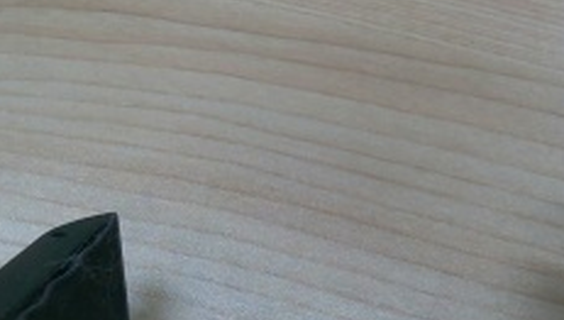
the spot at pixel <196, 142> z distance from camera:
4.8 inches.
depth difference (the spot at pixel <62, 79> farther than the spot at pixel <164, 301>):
1.2 inches.
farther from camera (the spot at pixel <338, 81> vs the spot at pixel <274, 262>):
The spot at pixel <338, 81>.
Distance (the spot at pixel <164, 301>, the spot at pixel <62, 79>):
2.5 inches.
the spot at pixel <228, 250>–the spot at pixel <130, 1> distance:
3.1 inches.
